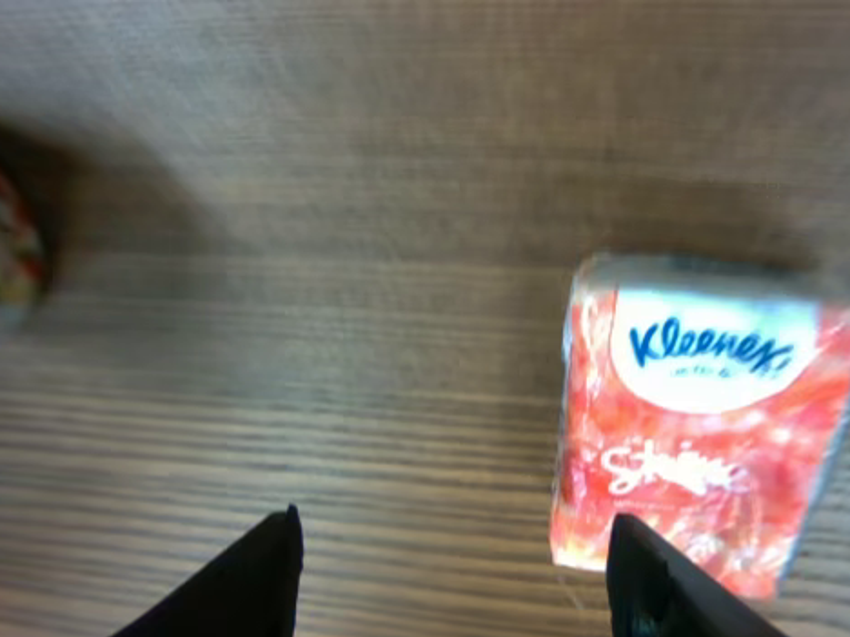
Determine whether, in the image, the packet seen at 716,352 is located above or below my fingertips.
above

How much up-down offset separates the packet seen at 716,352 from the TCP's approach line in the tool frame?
20 millimeters up

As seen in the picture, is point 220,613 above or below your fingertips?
below

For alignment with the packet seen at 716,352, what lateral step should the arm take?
50 millimeters right

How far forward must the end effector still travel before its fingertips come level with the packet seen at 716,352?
27 millimeters

